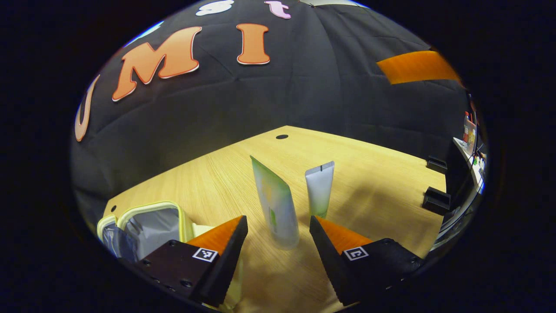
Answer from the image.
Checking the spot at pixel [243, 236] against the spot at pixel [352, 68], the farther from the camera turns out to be the spot at pixel [352, 68].
